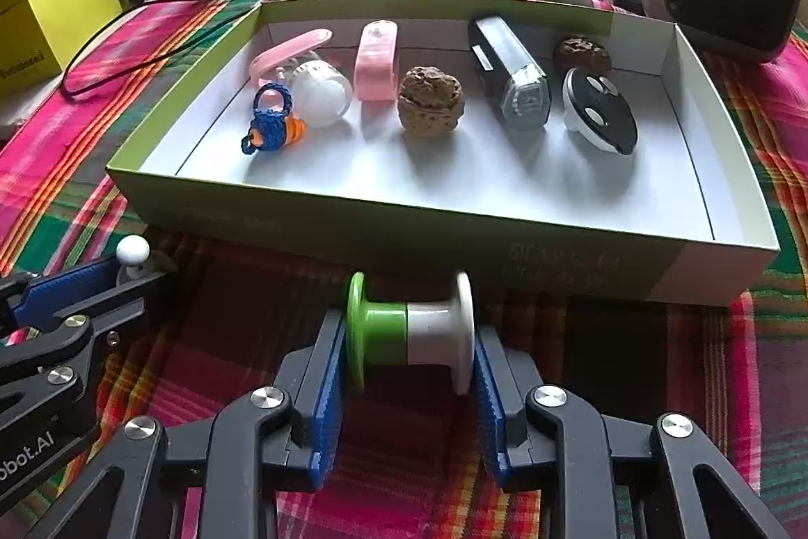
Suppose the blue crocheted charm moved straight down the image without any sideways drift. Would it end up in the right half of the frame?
no
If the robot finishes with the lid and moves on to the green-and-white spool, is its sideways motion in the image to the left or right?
left
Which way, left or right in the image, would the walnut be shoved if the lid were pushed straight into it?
left
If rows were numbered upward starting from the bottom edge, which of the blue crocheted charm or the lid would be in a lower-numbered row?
the lid
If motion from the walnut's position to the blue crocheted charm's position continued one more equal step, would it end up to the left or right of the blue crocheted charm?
left
